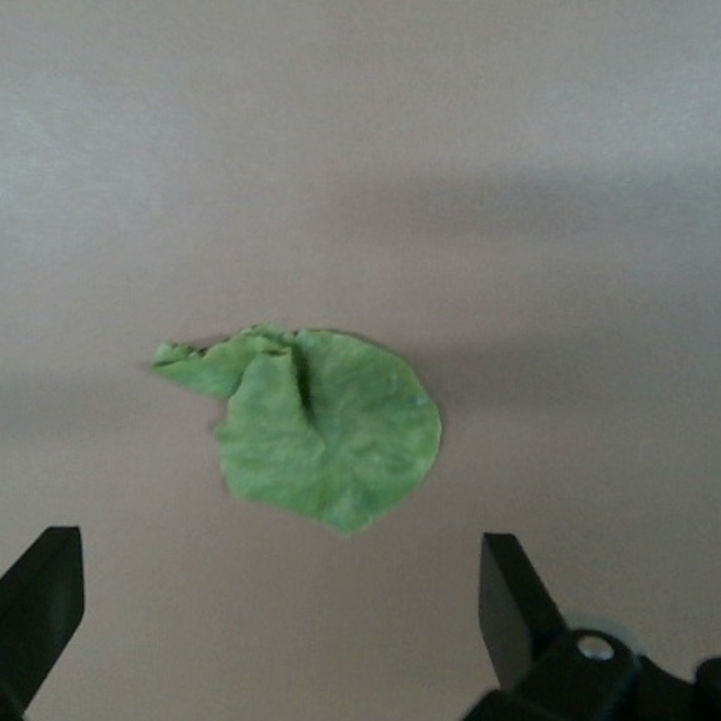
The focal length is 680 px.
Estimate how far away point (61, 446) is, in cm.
34.5
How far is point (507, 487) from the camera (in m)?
0.360
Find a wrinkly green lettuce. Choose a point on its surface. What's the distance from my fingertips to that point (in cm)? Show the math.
Where the fingertips would meet: pixel (282, 565), depth ≈ 16.4 cm
Wrinkly green lettuce: pixel (329, 432), depth ≈ 34.8 cm
Forward = object depth - fingertip depth = 34.8 - 16.4 = 18.4 cm
Right of the fingertips ≈ 1.2 cm
Down from the fingertips ≈ 0.1 cm
Total distance = √(forward² + right² + down²) = √(18.4² + 1.2² + 0.1²) = 18.4 cm
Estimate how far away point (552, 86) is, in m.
0.325
